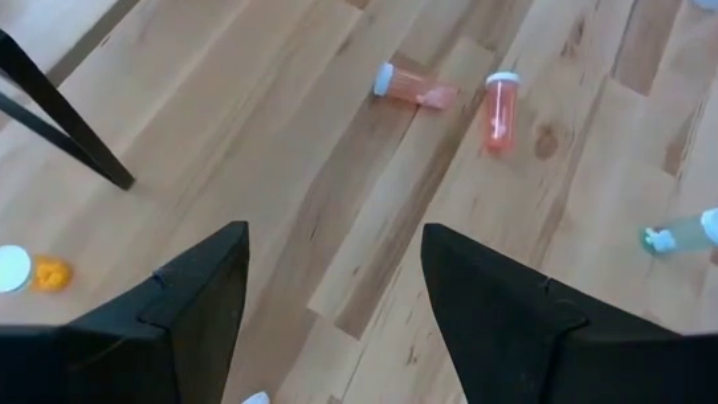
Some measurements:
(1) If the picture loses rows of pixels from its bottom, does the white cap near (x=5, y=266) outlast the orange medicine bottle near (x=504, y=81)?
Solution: no
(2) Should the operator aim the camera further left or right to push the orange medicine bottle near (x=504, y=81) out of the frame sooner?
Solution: left
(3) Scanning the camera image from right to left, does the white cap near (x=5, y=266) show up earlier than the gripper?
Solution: no
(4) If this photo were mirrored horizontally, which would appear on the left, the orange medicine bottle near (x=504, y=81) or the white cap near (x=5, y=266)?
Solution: the orange medicine bottle
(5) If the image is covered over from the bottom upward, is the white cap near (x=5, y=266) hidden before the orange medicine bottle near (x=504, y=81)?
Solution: yes
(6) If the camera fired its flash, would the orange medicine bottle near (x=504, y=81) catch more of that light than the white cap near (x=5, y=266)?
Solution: no
